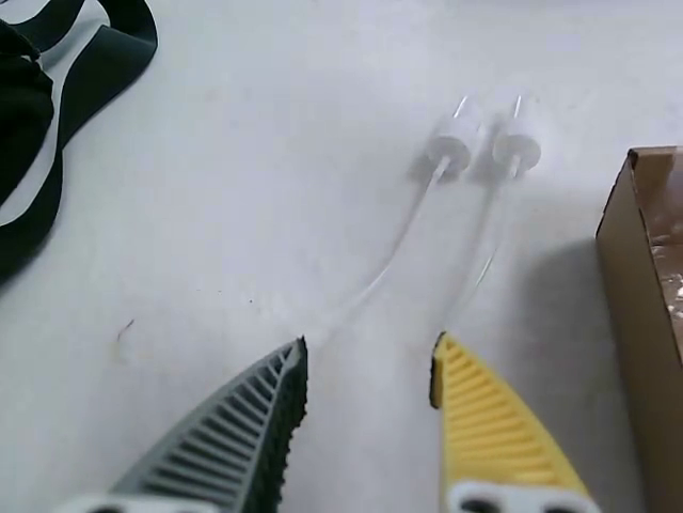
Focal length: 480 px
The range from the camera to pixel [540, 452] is 8.5 centimetres.
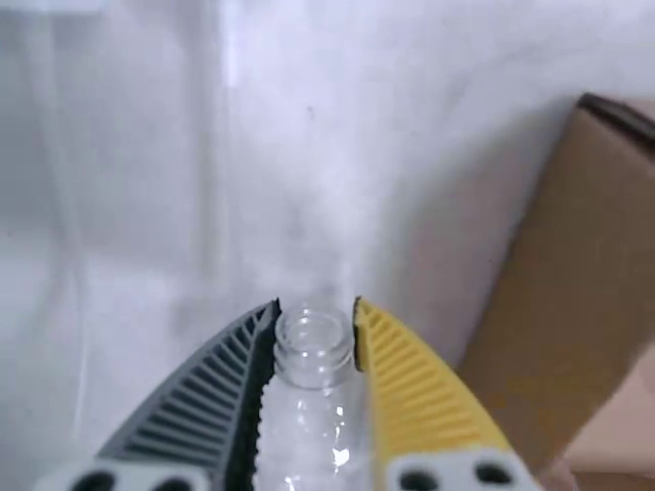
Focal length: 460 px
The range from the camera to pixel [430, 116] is 10.7 centimetres.
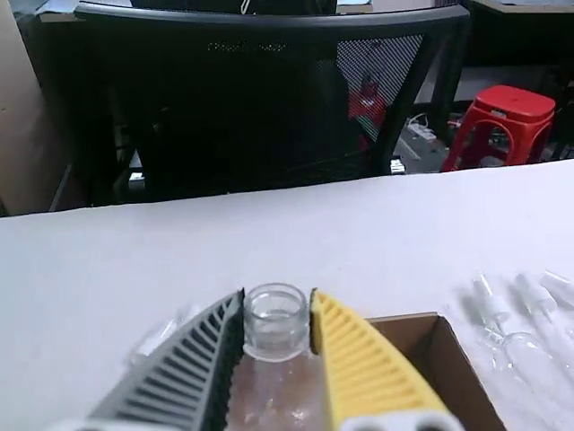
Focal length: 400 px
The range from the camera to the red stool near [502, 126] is 157.2 centimetres.
